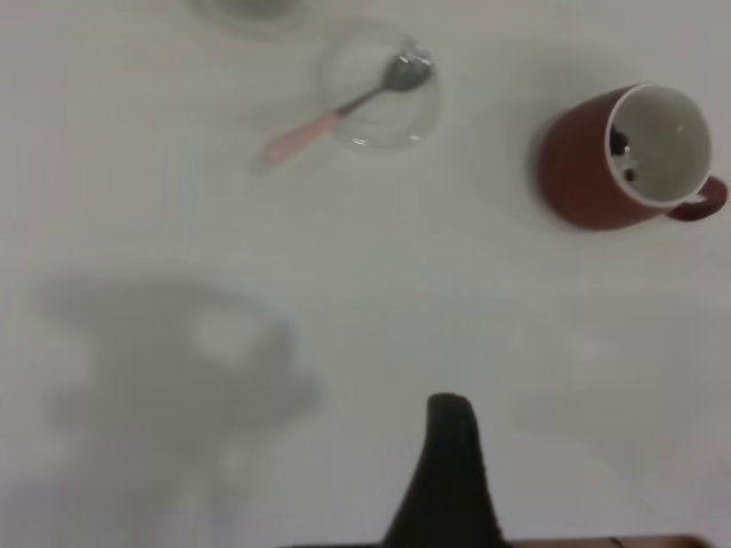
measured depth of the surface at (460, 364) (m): 0.49
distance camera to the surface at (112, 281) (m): 0.44
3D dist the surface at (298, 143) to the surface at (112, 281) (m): 0.15
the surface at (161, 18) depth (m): 0.46
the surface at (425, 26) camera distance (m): 0.50
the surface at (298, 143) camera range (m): 0.47
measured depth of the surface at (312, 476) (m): 0.46
